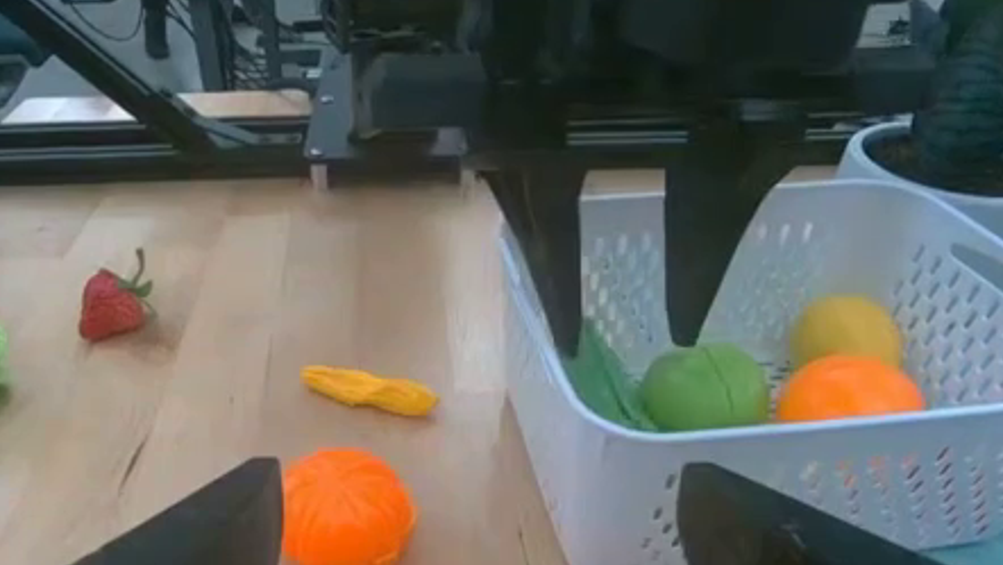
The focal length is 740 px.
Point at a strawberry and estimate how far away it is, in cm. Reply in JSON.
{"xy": [114, 298], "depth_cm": 38.3}
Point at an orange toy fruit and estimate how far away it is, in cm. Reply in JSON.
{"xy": [350, 513], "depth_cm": 25.9}
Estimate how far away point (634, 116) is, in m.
0.237
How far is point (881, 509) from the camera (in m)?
0.249
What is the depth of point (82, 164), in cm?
54.0
